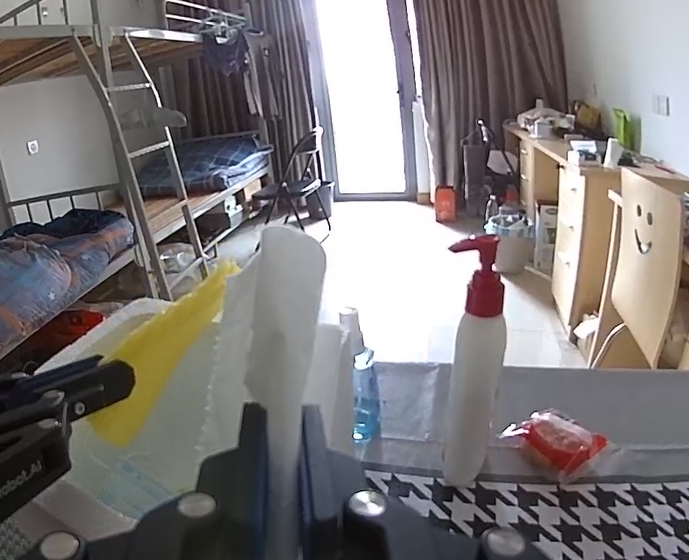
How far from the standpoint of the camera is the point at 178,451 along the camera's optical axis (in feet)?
0.684

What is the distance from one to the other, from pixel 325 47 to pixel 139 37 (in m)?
1.996

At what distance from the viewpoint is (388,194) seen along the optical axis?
12.822 ft

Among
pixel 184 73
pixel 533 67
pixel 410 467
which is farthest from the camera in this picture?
pixel 184 73

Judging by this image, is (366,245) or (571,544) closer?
(571,544)

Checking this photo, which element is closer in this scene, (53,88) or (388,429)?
(388,429)

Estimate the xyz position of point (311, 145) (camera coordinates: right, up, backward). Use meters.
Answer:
(-0.197, 0.871, -2.837)

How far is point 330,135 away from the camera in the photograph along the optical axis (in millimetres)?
3735

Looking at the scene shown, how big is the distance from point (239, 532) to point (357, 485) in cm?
2.8

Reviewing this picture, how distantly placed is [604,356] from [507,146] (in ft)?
7.274

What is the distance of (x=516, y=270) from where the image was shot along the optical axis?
2.480m

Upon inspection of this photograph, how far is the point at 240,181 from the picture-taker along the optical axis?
314.4cm

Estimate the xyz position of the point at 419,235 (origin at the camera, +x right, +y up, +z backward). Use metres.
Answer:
(0.527, 0.309, -3.104)

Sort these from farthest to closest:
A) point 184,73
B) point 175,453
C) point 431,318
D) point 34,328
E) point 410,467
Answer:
1. point 184,73
2. point 431,318
3. point 34,328
4. point 410,467
5. point 175,453

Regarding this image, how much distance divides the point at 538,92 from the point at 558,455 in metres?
3.562

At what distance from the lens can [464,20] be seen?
304.4 cm

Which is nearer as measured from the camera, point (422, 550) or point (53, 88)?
point (422, 550)

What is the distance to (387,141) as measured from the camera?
373.4 centimetres

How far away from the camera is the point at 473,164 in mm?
3063

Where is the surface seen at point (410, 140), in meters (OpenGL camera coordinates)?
(0.584, 1.176, -3.681)

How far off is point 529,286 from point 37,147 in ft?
9.936

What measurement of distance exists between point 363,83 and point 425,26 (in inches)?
28.97

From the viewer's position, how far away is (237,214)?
323.9 cm
